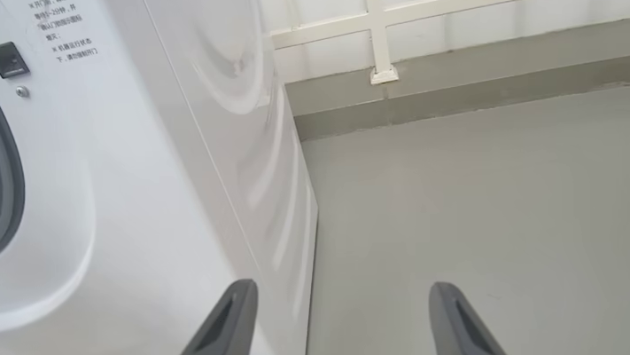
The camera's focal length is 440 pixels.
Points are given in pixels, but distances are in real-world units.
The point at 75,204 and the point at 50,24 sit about 5.9 inches from each other.
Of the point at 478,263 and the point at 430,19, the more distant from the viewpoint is the point at 430,19.
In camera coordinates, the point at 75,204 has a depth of 14.5 inches.
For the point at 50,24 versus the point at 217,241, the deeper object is the point at 217,241.
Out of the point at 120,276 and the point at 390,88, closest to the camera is the point at 120,276.
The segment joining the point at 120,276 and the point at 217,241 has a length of 4.1 inches.
